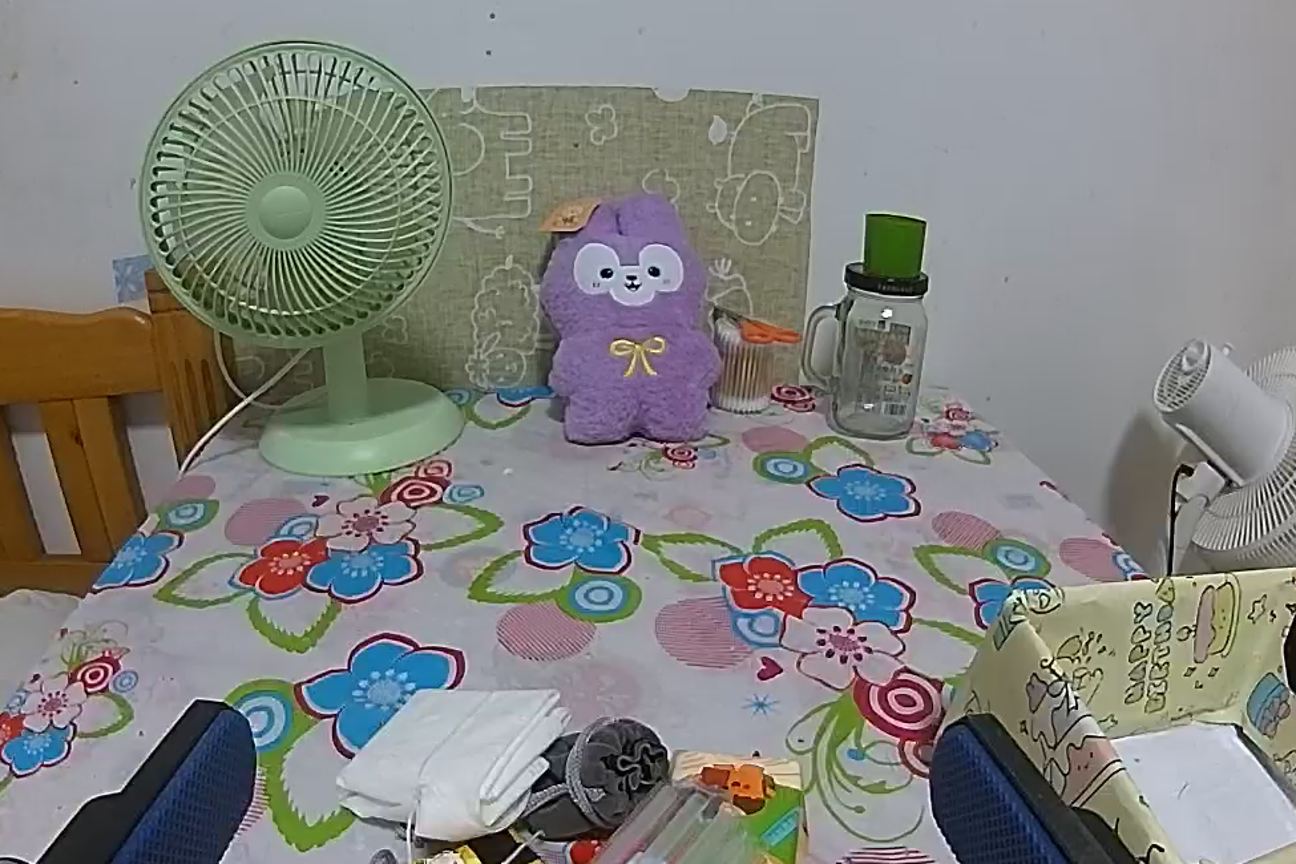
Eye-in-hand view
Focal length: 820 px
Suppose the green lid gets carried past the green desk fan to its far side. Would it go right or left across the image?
Left

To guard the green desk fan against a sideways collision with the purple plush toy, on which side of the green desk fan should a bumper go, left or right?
Right

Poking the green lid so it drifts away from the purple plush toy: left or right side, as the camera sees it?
Left

